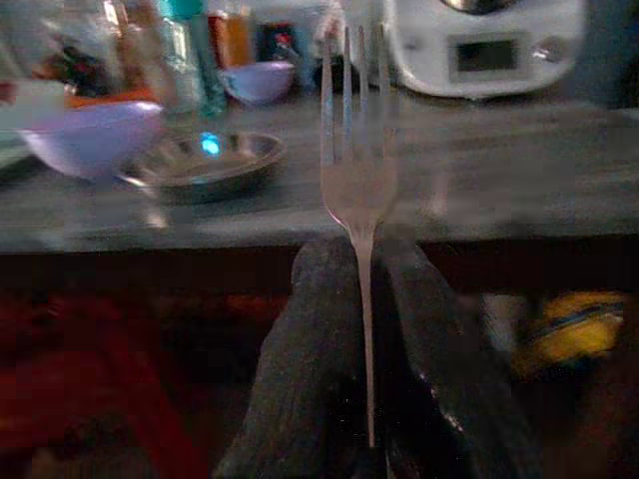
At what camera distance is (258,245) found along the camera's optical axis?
311mm

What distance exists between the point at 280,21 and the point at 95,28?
15.25 inches

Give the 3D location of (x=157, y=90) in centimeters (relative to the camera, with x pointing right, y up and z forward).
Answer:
(-24.7, 21.7, 61.8)

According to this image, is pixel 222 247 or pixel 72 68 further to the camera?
pixel 72 68

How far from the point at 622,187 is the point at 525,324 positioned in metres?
0.606

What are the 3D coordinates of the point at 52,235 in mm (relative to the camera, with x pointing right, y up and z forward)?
(-217, -2, 328)

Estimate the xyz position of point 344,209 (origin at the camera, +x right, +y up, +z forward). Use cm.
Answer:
(0.7, 0.6, 11.1)

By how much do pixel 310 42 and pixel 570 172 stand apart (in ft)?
2.111

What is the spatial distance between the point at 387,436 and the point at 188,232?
0.897 ft

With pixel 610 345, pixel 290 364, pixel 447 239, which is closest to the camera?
pixel 290 364

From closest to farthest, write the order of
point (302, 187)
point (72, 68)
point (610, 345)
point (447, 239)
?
point (447, 239), point (302, 187), point (610, 345), point (72, 68)

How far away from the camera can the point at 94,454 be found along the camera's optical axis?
909mm

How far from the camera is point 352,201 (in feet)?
0.368

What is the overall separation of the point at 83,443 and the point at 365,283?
3.667 feet

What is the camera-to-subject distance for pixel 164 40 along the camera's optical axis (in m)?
0.635

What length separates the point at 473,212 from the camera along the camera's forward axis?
0.967 feet

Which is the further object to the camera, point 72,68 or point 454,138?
point 72,68

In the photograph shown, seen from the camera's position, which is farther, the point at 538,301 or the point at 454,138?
the point at 538,301

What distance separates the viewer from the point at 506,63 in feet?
1.948

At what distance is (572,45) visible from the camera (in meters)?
0.583

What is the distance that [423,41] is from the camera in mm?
624

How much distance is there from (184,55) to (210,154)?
0.288m

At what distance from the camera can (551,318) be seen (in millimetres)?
782
